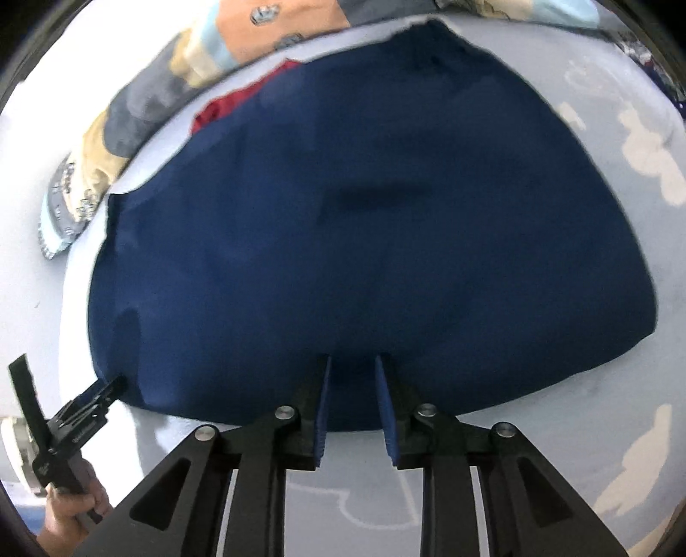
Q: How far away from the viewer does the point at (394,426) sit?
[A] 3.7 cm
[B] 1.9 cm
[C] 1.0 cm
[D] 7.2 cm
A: D
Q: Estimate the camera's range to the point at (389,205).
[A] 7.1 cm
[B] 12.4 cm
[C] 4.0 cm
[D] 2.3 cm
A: B
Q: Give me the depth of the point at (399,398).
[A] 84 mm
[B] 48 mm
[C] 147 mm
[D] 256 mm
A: A
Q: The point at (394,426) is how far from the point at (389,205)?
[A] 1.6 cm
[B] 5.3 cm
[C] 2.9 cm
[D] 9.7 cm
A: D
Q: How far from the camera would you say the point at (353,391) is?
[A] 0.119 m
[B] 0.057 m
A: A
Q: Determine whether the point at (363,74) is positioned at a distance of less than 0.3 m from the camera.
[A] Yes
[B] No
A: A
